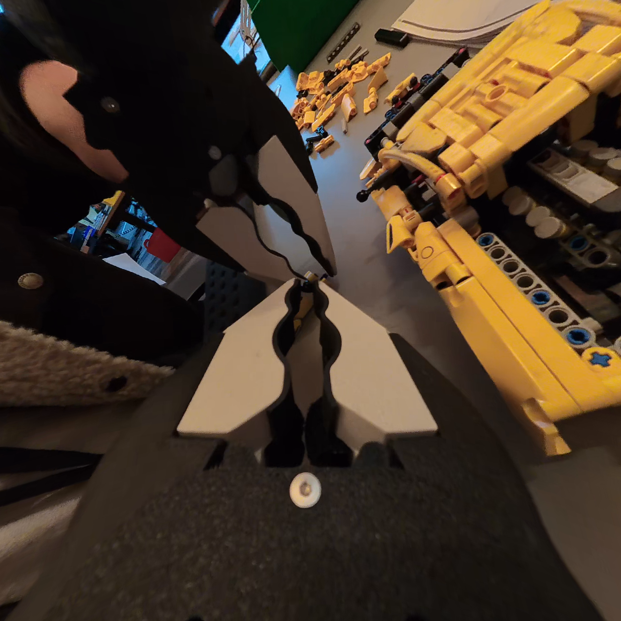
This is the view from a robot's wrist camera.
The depth of the point at 7,368 is 166 millimetres.
distance from the point at 405,129 to the point at 23,20 is roughly 139 millimetres
The front-to-back separation from the point at 405,129 back to the point at 55,469 is 47 millimetres.
The direct distance between the point at 446,114 and the point at 90,141 works out to 156 millimetres.
Measured point to point, the point at 339,259 and the point at 7,368 are 241 millimetres apart.
The z-distance from the camera to the point at 23,20 is 69 millimetres.
